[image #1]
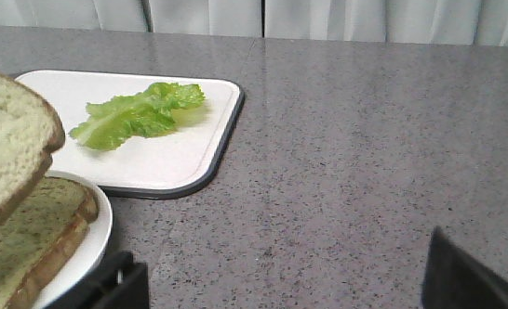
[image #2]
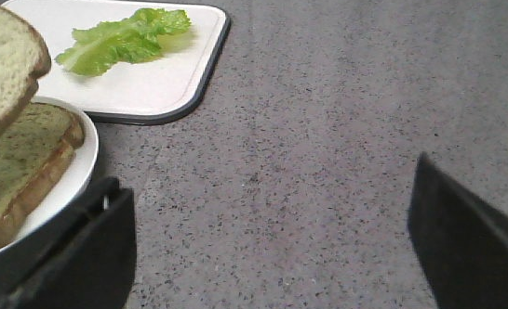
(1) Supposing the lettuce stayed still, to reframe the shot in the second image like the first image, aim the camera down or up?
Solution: up
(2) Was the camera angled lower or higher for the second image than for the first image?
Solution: lower
